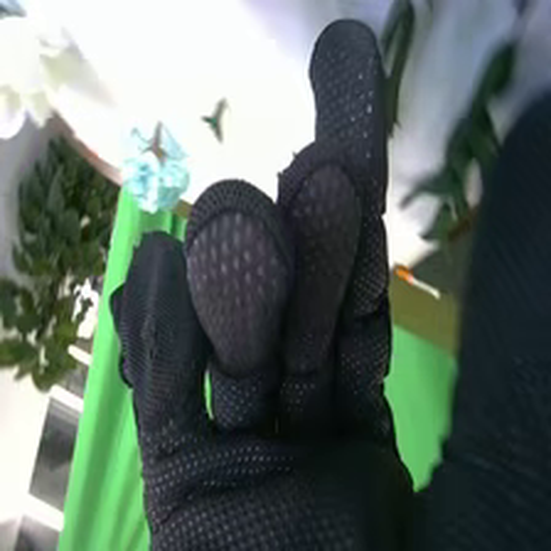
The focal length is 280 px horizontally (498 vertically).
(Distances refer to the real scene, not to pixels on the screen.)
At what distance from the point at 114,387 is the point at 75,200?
1788 mm

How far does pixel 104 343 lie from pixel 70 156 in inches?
72.08

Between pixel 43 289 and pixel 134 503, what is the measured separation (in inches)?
84.95

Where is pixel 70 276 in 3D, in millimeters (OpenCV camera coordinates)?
(-1933, 15, 2556)

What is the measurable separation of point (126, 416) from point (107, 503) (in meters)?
0.19

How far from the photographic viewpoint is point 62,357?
2.52m

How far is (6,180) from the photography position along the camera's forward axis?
221.1 centimetres

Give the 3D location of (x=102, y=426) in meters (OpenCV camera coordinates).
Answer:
(-0.719, 0.351, 1.124)

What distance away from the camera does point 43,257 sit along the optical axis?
2347mm

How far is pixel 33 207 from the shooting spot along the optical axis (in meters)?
2.31

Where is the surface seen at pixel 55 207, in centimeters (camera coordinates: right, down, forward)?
(-187.7, -31.3, 231.7)

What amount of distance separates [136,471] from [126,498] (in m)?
0.07

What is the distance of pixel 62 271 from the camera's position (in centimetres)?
248.1

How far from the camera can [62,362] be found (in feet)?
8.26

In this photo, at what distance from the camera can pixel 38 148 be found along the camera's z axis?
236.3 cm

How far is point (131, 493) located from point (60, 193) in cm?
200.4

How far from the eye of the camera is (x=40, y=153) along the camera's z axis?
7.819ft

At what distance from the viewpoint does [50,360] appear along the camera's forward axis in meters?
2.48
